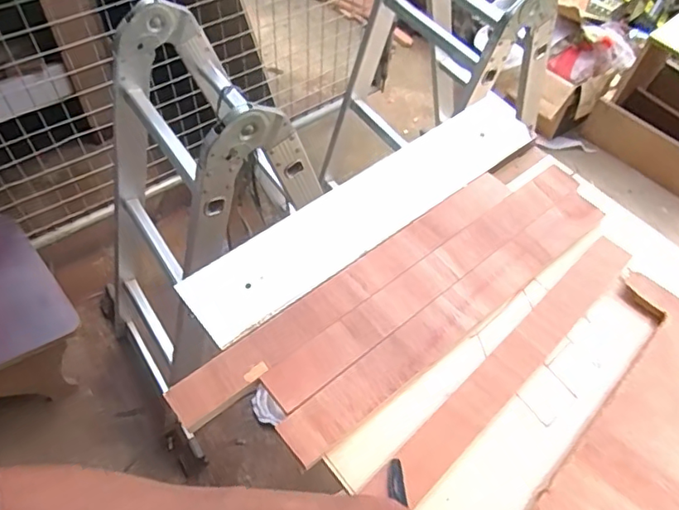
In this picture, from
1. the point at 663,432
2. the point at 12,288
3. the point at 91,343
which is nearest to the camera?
the point at 663,432

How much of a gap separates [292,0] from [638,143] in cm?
136.6

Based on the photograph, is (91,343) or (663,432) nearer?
(663,432)

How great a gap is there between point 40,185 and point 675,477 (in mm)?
1524

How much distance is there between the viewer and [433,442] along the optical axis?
586 mm

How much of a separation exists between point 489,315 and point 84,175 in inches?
50.35

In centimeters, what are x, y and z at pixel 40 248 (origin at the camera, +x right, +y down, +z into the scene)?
(-89.9, -1.9, 163.7)

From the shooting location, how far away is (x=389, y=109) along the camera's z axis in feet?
7.425

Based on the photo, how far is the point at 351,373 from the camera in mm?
625

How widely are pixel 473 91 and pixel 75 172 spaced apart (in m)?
1.084

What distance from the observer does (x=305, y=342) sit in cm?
64.5

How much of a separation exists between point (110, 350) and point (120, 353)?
0.127ft

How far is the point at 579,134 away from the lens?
2142 millimetres

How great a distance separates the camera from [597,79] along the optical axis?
1967mm

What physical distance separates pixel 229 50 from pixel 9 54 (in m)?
0.545

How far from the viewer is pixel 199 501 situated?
38.4 centimetres

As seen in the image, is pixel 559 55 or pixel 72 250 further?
pixel 559 55

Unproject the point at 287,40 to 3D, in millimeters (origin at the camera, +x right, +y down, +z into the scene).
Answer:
(-164, -683, 1727)

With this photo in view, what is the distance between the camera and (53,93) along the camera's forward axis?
136.9 centimetres

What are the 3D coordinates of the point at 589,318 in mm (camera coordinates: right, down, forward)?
(322, 81, 698)

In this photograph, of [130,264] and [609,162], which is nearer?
[130,264]

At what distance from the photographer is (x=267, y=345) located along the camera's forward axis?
0.640m

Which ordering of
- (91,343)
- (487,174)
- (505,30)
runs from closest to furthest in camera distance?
(487,174), (505,30), (91,343)
